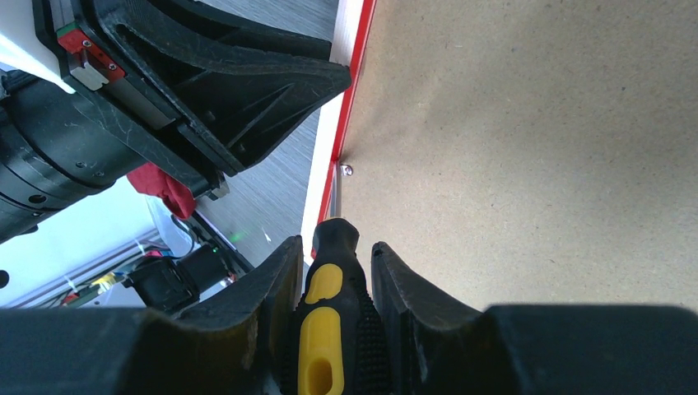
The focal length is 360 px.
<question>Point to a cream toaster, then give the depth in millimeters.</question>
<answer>No cream toaster visible.</answer>
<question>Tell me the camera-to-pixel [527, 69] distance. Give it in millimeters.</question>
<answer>146</answer>
